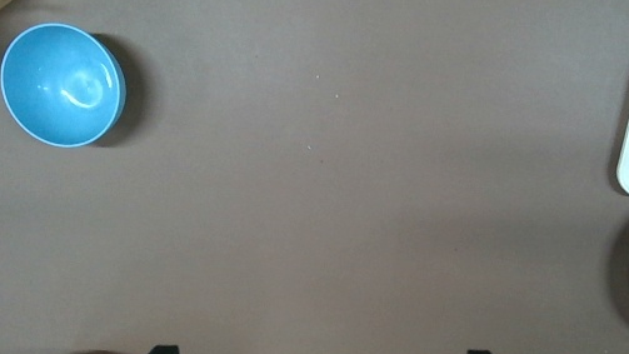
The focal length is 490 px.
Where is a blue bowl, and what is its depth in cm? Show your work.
Pixel: (63, 81)
Opposite edges: (20, 125), (101, 44)
Size in pixels = √((101 − 20)² + (125 − 44)²) = 115 px
Physical size ≈ 13.3 cm
Distance = focal length × physical size ÷ size in pixels = 490 × 13.3 ÷ 115 = 56.7 cm
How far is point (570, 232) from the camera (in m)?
0.617
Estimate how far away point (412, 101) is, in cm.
58.7
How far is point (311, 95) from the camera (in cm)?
58.7
